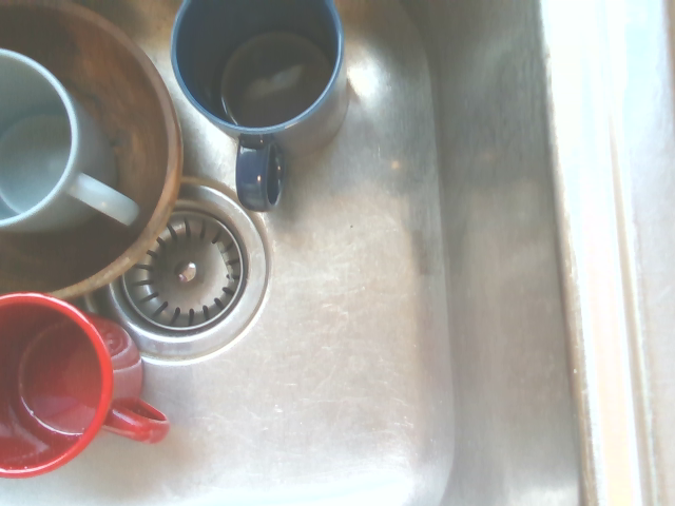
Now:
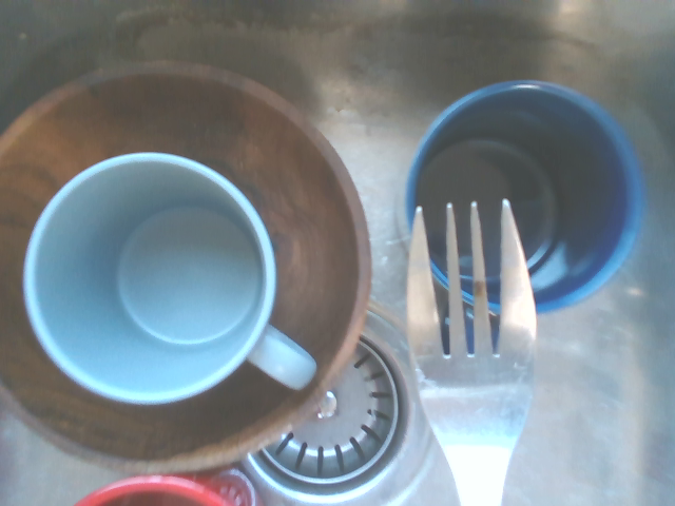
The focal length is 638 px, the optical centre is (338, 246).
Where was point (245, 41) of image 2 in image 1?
out of view
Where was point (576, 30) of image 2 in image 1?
out of view
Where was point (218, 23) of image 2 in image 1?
out of view
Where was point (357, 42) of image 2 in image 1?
out of view
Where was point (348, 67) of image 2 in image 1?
out of view
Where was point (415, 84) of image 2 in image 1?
out of view
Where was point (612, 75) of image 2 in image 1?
out of view
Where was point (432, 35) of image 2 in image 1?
out of view
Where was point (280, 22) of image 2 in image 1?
out of view
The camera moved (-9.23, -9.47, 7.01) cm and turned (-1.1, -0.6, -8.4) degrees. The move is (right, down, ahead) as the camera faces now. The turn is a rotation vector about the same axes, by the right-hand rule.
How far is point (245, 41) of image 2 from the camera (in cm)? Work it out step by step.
Same point in image 1: out of view, so can't triangulate
Estimated depth ~ 36.7 cm
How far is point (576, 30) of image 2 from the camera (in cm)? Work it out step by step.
Same point in image 1: out of view, so can't triangulate
Estimated depth ~ 36.5 cm
